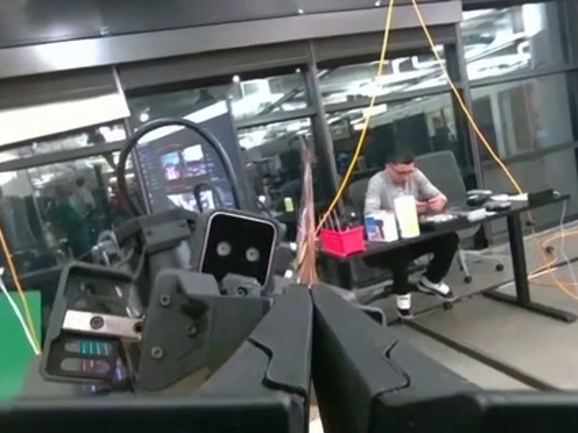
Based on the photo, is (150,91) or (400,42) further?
(400,42)

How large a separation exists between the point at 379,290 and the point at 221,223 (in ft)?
11.566

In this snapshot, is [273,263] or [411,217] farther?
[411,217]

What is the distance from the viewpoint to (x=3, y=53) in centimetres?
287.6

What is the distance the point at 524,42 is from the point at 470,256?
2289 millimetres

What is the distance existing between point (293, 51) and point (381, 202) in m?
1.765

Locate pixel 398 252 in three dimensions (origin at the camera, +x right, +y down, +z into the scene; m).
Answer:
(0.790, 0.263, 3.221)

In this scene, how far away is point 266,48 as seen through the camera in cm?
360.8

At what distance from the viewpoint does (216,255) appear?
26.0 cm

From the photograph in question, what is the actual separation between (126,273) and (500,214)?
282.9 centimetres

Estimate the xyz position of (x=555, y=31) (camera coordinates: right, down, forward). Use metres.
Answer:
(2.801, -1.943, 4.751)

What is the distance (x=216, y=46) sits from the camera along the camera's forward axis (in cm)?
337.2

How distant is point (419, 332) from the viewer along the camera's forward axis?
3.107 metres

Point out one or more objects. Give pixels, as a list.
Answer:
- sachet [307, 245]

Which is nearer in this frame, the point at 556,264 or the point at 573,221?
the point at 556,264

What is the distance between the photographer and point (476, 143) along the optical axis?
445.5 centimetres

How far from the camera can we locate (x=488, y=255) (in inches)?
170.68

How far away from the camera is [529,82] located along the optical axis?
4.682m
